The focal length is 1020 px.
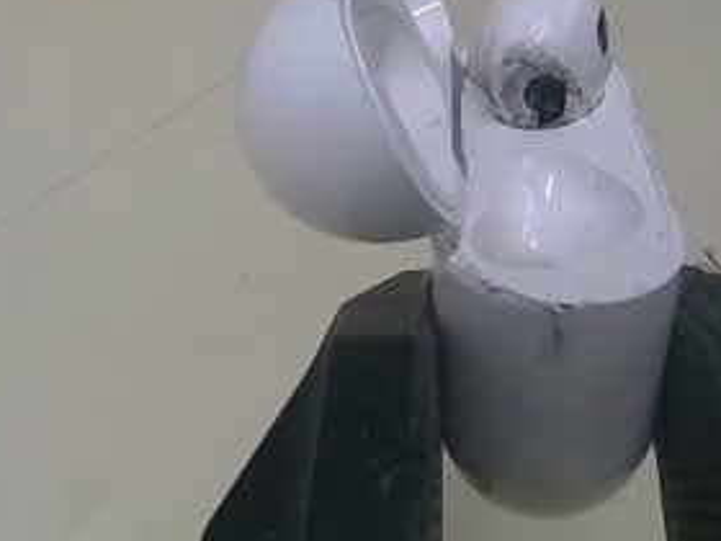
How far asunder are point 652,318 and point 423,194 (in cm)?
2.0

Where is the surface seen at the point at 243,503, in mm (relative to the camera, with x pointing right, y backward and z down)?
(-8, -69, 15)

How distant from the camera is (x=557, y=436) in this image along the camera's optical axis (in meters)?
0.081

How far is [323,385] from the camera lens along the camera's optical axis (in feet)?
0.240

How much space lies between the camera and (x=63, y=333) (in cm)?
25.2

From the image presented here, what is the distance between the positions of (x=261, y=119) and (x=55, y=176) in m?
0.240

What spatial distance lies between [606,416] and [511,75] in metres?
0.029

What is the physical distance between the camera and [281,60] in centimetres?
7.7

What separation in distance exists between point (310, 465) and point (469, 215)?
0.023 meters

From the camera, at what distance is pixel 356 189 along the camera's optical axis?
7.9 centimetres

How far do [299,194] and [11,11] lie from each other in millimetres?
358

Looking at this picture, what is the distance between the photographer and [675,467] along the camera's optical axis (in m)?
0.079

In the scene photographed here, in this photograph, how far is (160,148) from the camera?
1.034ft

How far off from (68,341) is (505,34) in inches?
7.43

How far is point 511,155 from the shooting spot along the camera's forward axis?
0.082m

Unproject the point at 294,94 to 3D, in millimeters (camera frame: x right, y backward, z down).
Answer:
(-5, -77, -13)

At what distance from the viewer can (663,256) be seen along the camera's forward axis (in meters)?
0.076

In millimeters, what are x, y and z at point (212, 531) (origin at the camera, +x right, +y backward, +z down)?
(-9, -68, 17)
